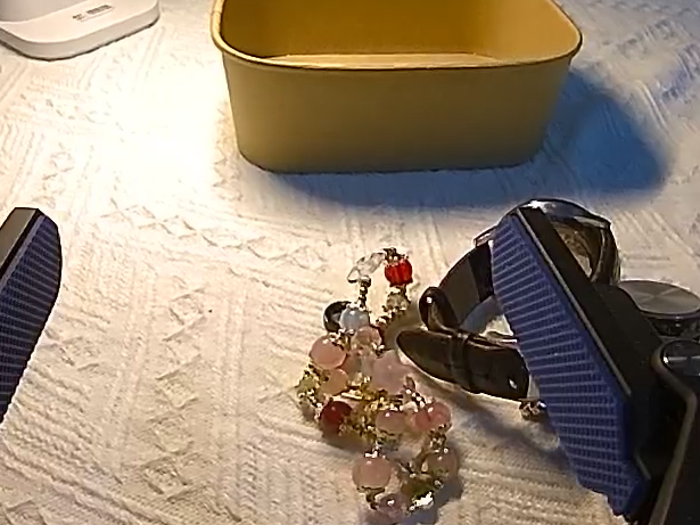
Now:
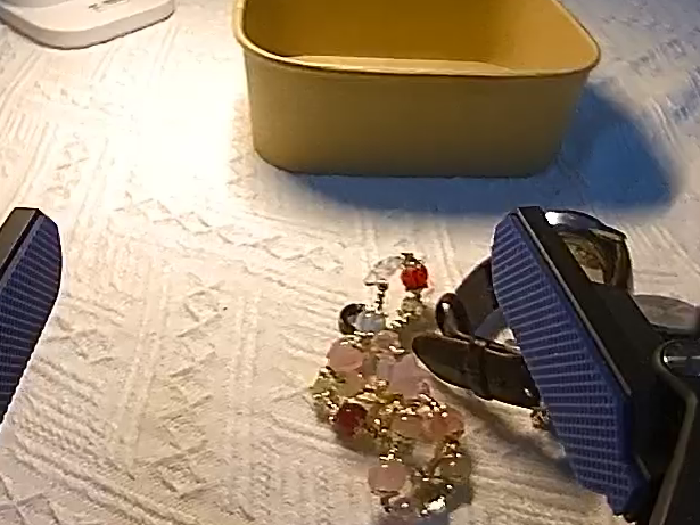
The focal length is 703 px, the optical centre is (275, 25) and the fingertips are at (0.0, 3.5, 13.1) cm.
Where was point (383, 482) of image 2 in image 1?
[367, 478]
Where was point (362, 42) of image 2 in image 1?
[343, 39]
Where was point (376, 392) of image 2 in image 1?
[362, 389]
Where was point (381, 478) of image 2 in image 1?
[366, 475]
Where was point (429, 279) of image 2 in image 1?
[414, 274]
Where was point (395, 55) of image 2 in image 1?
[376, 50]
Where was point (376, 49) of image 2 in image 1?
[357, 45]
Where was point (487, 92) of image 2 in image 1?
[470, 83]
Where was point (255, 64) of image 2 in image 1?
[235, 66]
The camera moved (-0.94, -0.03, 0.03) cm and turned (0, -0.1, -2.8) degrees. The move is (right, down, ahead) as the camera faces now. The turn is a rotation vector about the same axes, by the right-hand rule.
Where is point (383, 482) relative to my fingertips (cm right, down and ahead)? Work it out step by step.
Match in image 1: (367, 478)
Lens distortion: too large to triangulate
Depth ≈ 15.2 cm
Right of the camera ≈ 2.8 cm
Down from the camera ≈ 11.8 cm
From the fingertips = (right, down, depth) − fingertips = (2.8, 11.8, 15.2) − (0.0, 3.5, 13.1) = (2.8, 8.3, 2.1) cm
Would the fingertips close on that exact spot? no
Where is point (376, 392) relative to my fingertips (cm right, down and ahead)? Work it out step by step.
Match in image 1: (362, 389)
Lens distortion: too large to triangulate
Depth ≈ 18.8 cm
Right of the camera ≈ 3.0 cm
Down from the camera ≈ 11.0 cm
From the fingertips = (right, down, depth) − fingertips = (3.0, 11.0, 18.8) − (0.0, 3.5, 13.1) = (3.0, 7.5, 5.7) cm
Would the fingertips close on that exact spot? no
